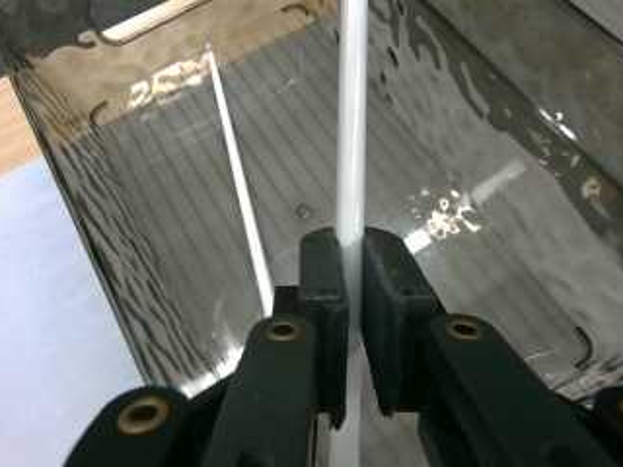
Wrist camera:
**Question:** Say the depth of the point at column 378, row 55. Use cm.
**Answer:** Roughly 21.8 centimetres.

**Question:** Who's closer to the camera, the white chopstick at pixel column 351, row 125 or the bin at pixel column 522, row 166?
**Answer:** The white chopstick.

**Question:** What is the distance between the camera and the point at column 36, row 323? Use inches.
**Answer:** Roughly 8.1 inches.

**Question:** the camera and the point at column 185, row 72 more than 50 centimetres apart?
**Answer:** Nope.

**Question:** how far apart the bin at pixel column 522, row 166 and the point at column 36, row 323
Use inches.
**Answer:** Roughly 9.1 inches.

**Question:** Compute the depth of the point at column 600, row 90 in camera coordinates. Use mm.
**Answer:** Roughly 164 millimetres.

